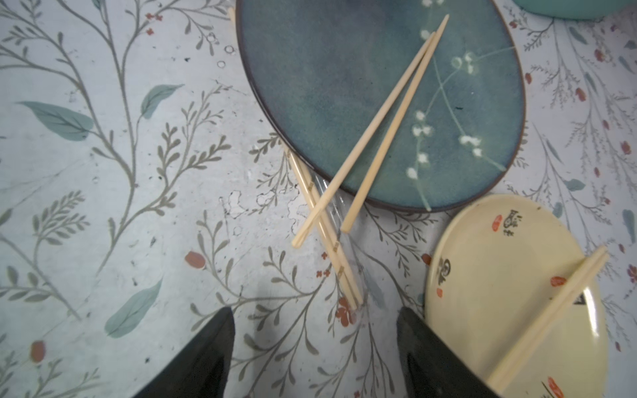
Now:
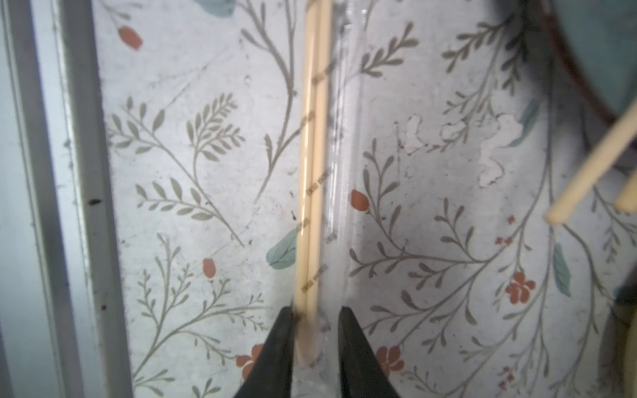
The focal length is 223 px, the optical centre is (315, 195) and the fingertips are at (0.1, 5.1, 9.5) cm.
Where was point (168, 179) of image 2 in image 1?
[5, 267]
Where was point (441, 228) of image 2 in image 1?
[270, 271]
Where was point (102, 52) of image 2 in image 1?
out of view
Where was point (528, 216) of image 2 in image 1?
[336, 250]
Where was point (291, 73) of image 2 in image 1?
[133, 172]
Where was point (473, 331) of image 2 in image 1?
[317, 361]
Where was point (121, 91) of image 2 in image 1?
out of view
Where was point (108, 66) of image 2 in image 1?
out of view
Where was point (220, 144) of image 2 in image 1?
[65, 230]
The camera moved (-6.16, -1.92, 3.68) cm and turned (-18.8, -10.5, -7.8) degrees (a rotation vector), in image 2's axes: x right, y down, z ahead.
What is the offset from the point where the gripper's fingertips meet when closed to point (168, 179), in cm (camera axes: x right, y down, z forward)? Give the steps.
In image 1: (5, 267)
Lens distortion: small
With the camera's turn undone = (5, 267) rotated by (18.8, 10.5, 7.8) degrees = (104, 154)
Shift in x = 104 - 168 = -64 px
Pixels from centre = 104 - 315 = -211 px
Depth = (focal length * move right - pixels from centre * move ahead) / shift = (223 * (-6.16) - (-211) * 3.68) / (-64) = (-1373.68 - (-776.48)) / (-64) = -597.2 / (-64) = 9.3 cm
Right of the camera = (x - centre x) * depth / focal length = (168 - 315) * 9.3 / 223 = -6.1 cm
Down from the camera = (y - centre y) * depth / focal length = (179 - 195) * 9.3 / 223 = -0.7 cm
From the fingertips = (right, down, depth) - fingertips = (-6.1, -0.7, 9.3) - (0.1, 5.1, 9.5) = (-6.2, -5.8, -0.2) cm
Would the fingertips close on that exact spot? no
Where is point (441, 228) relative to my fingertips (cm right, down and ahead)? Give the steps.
In image 1: (270, 271)
Lens distortion: small
With the camera's turn undone = (270, 271) rotated by (18.8, 10.5, 7.8) degrees = (309, 191)
Shift in x = 309 - 441 = -132 px
Pixels from centre = 309 - 315 = -6 px
Depth = (focal length * move right - pixels from centre * move ahead) / shift = (223 * (-6.16) - (-6) * 3.68) / (-132) = (-1373.68 - (-22.08)) / (-132) = -1351.6 / (-132) = 10.2 cm
Right of the camera = (x - centre x) * depth / focal length = (441 - 315) * 10.2 / 223 = 5.8 cm
Down from the camera = (y - centre y) * depth / focal length = (228 - 195) * 10.2 / 223 = 1.5 cm
From the fingertips = (right, down, depth) - fingertips = (5.8, 1.5, 10.2) - (0.1, 5.1, 9.5) = (5.7, -3.6, 0.7) cm
Would the fingertips close on that exact spot? no
